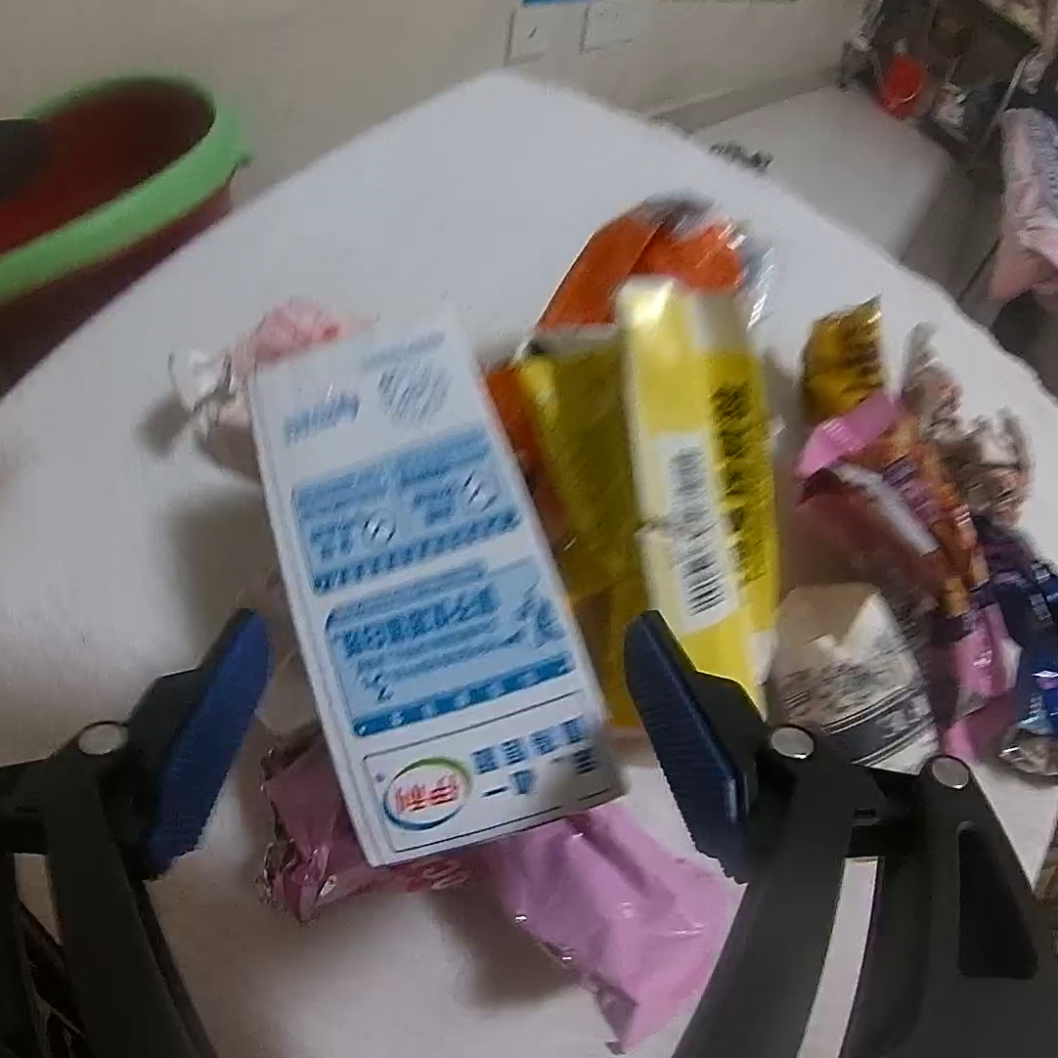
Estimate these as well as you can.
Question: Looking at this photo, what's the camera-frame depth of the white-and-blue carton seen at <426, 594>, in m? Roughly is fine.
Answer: The z-distance from the camera to the white-and-blue carton seen at <426, 594> is 0.10 m.

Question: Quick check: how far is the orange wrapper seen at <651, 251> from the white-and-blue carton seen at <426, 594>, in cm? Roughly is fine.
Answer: The real-world distance between the orange wrapper seen at <651, 251> and the white-and-blue carton seen at <426, 594> is approximately 11 cm.

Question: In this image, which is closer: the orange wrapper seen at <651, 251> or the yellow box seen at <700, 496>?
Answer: The orange wrapper seen at <651, 251> and the yellow box seen at <700, 496> differ in depth, and the closer of them is the yellow box.

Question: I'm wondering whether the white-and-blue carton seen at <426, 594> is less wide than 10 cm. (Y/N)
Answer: Y

